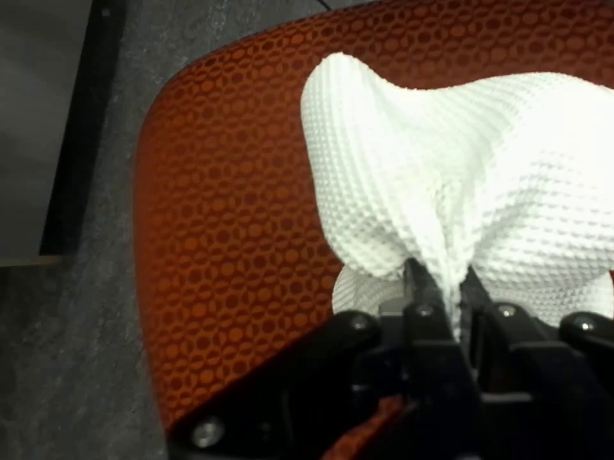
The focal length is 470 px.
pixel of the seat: x=226, y=237
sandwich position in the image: sandwich not found
